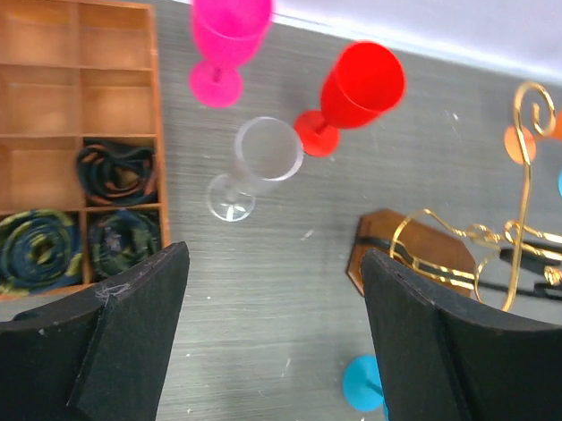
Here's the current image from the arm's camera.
Work out how far the surface at column 348, row 10 is from the camera's viewpoint. I need it in centimeters. Number only.
=> 54.9
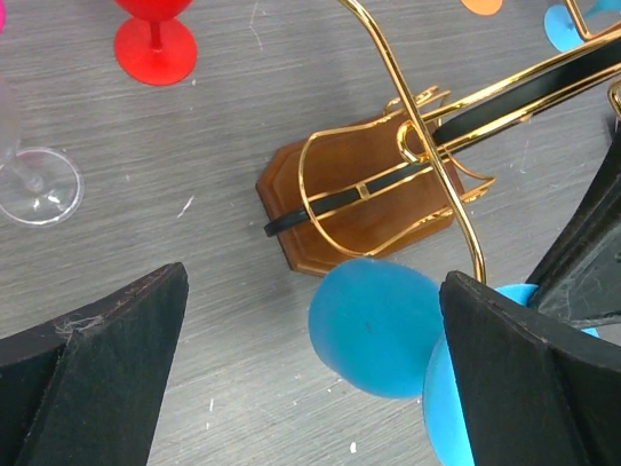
Work out how far the surface at column 615, row 230 is from the camera's viewpoint. I need it in centimeters. Number only.
=> 14.4
